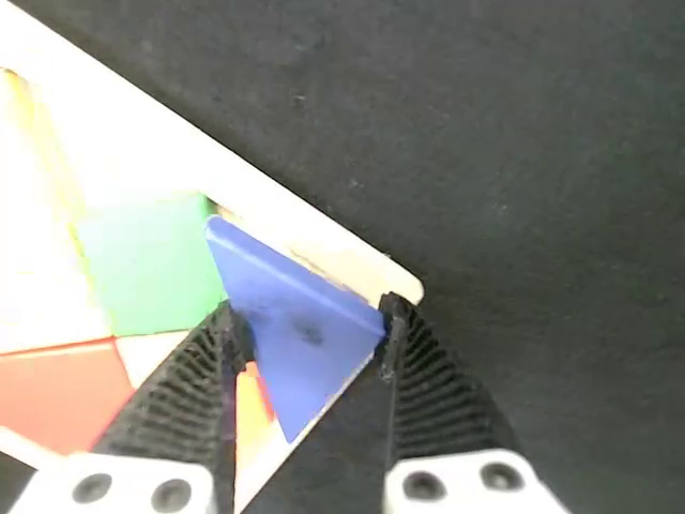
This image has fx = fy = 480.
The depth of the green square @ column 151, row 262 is 0.12 metres.
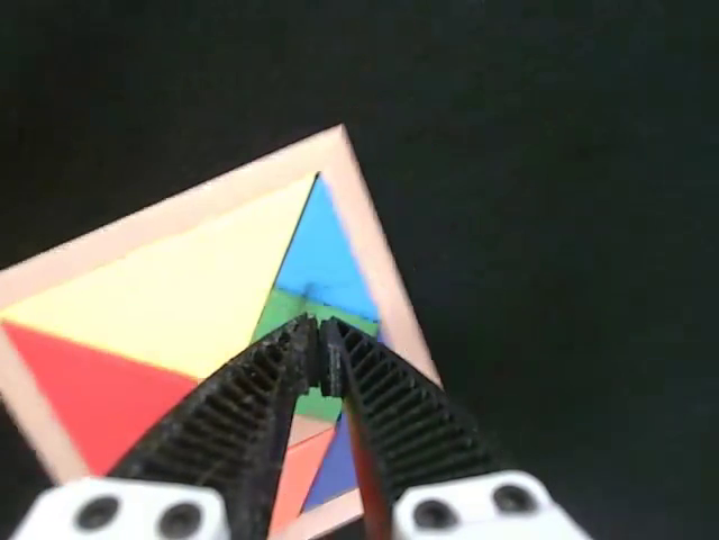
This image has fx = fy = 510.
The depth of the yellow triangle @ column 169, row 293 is 0.15 metres.
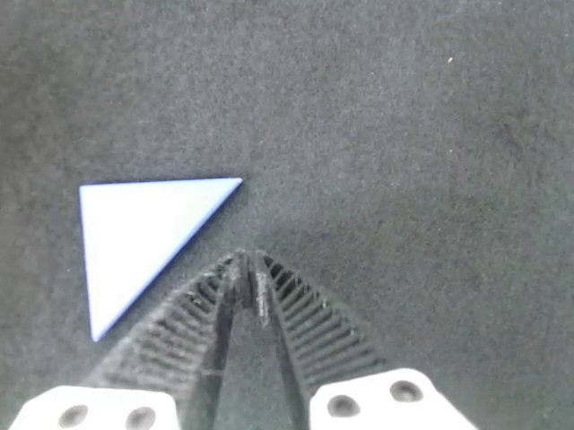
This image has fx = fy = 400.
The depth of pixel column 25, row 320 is 0.13 metres.
